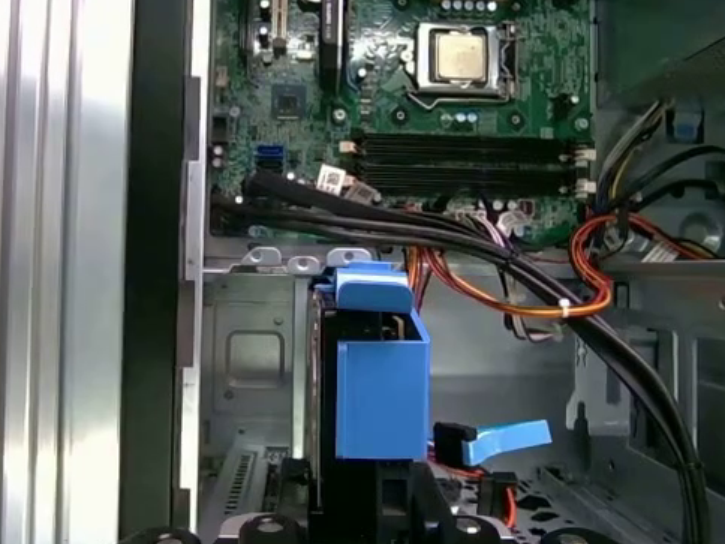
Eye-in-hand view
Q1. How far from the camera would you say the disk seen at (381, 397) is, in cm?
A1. 12.2 centimetres

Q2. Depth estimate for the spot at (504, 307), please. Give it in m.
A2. 0.306 metres

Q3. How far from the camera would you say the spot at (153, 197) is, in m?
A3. 0.208 metres

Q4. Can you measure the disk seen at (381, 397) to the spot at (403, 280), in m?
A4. 0.025 metres

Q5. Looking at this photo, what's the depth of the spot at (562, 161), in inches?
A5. 15.0 inches

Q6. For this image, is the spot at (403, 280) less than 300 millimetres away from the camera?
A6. yes

